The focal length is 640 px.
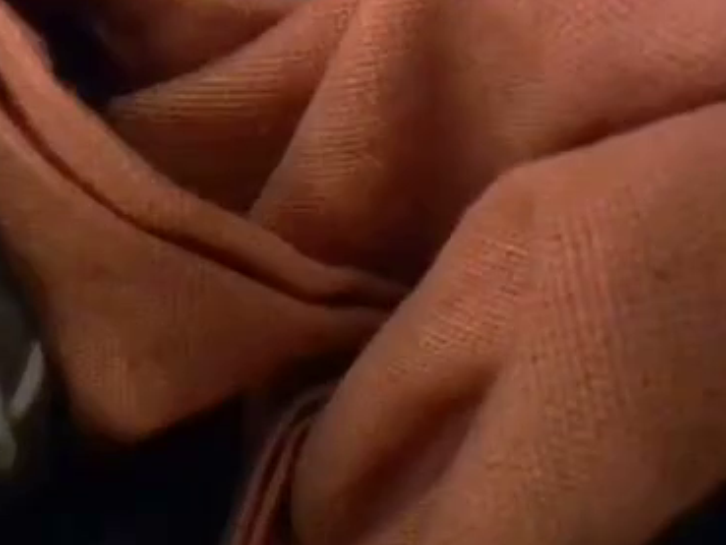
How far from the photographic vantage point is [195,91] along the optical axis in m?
0.086

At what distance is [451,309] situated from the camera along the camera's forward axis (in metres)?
0.065

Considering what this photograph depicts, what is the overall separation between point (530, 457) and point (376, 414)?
0.055 ft

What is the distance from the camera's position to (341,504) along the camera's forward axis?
0.236 ft

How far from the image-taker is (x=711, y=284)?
5.7 centimetres

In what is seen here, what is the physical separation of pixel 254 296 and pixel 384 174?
0.023m

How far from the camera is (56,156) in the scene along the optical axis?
2.83 inches

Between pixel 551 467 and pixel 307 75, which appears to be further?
pixel 307 75

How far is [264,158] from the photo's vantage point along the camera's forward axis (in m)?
0.090

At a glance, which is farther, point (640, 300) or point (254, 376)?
point (254, 376)

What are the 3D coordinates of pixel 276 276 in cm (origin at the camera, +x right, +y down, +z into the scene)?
(-1.1, 0.1, 8.0)

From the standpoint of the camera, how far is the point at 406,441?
0.226 ft

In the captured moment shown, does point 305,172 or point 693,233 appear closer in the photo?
point 693,233

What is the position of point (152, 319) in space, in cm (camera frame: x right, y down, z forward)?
(-2.6, 0.6, 7.6)

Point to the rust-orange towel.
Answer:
[522,284]

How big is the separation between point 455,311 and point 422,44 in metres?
0.034

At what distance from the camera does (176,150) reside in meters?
0.088

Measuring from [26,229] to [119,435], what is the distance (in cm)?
2.8
